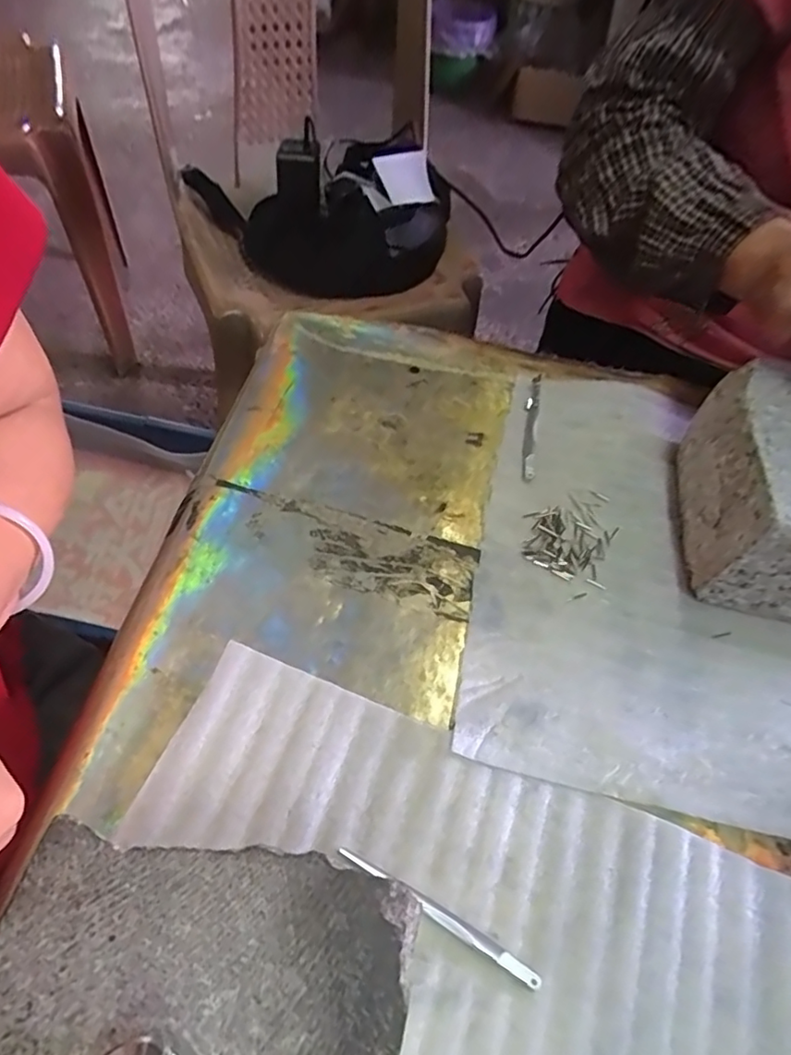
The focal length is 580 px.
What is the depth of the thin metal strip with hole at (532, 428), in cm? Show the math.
Opposite edges: (534, 376), (525, 481)
Actual size ≈ 7.7 cm
Size in pixels = √((534 - 525)² + (481 - 376)²) = 105 px
Distance = focal length · actual size / size in pixels = 580 · 7.7 / 105 = 42.5 cm
